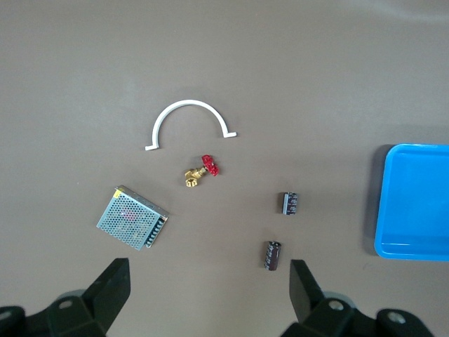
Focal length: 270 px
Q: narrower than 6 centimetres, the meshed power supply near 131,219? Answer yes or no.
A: No.
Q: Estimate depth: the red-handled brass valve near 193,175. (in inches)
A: The red-handled brass valve near 193,175 sits about 23.2 inches away.
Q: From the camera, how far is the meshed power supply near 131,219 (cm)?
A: Somewhere near 59.8 centimetres.
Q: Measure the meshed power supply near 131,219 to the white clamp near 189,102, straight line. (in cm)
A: Roughly 28.6 centimetres in a straight line.
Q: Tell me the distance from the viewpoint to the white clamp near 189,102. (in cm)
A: Somewhere near 58.2 centimetres.
